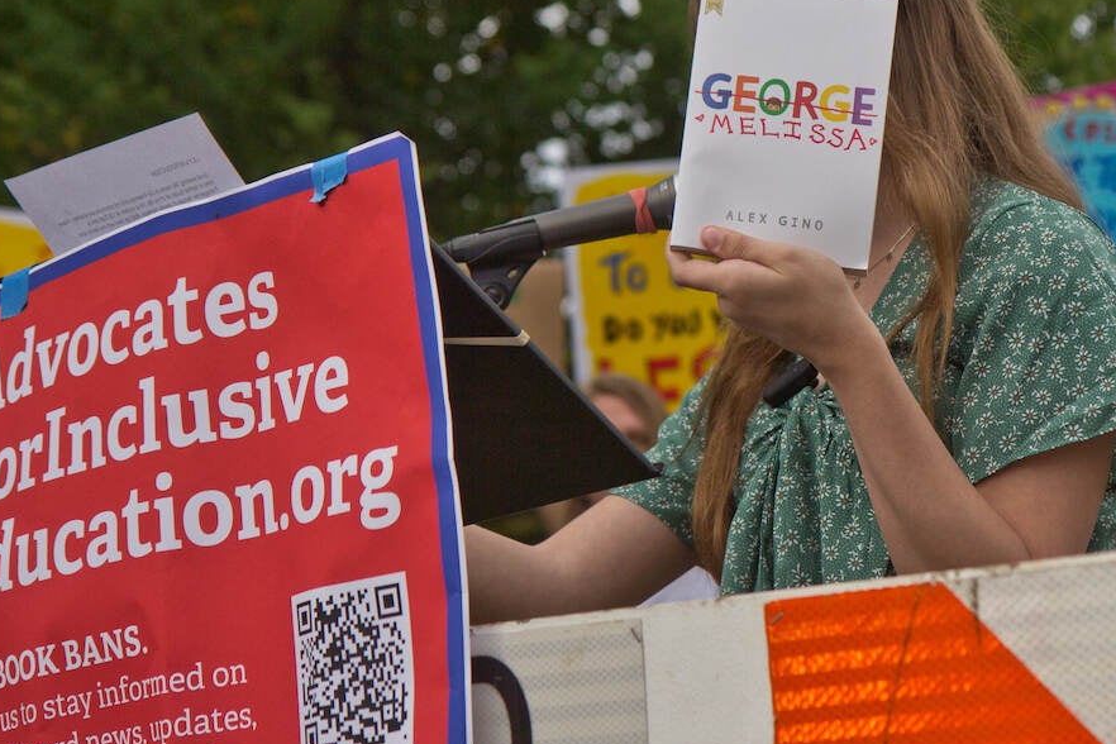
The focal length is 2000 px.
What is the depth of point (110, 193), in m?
1.96
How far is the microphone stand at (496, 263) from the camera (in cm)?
212.3
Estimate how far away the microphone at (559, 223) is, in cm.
210.5
